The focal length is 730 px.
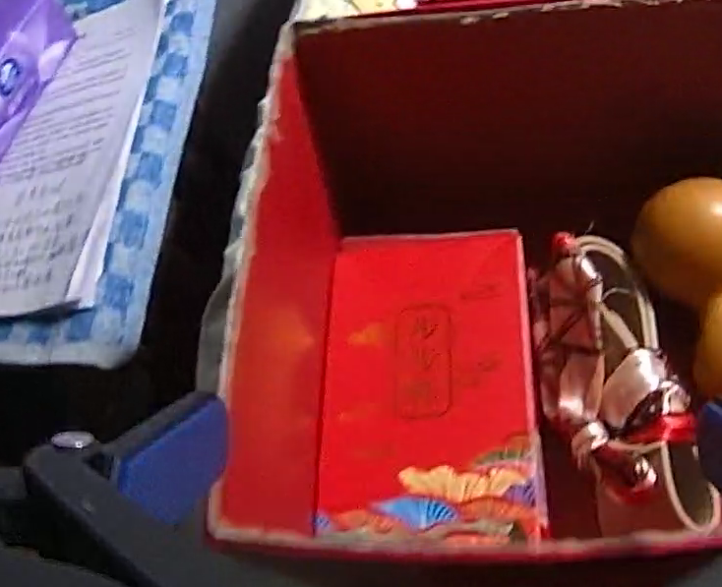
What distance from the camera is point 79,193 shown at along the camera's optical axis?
453mm

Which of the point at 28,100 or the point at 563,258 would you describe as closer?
the point at 563,258

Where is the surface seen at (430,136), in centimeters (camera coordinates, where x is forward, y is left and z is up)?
(30.3, -2.9, 6.6)

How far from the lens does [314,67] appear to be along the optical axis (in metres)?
0.275

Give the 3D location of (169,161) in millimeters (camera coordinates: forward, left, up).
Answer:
(468, 128, 84)

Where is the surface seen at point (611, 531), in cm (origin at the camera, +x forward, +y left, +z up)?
(24.6, -8.8, -8.9)

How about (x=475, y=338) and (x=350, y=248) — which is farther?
(x=350, y=248)

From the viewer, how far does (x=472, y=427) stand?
0.262 m

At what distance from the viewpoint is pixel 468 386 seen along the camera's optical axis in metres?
0.269

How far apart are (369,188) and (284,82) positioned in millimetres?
86

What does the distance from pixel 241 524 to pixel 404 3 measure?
0.362 meters

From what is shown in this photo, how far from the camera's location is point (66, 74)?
52.7 centimetres

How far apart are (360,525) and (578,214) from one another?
0.179 meters

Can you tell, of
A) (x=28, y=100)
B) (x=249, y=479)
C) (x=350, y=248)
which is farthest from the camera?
(x=28, y=100)

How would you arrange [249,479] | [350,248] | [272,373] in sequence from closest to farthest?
[249,479] → [272,373] → [350,248]

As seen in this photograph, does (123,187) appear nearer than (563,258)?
No

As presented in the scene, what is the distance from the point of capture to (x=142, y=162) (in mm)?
459

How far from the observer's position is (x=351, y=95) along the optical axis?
28.7cm

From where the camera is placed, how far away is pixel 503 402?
0.864 ft

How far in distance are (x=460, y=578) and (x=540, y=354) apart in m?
0.131

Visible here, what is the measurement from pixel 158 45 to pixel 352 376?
34.3 cm

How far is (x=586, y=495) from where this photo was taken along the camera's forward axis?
27.4 cm

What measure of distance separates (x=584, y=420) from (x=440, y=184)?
0.128 m
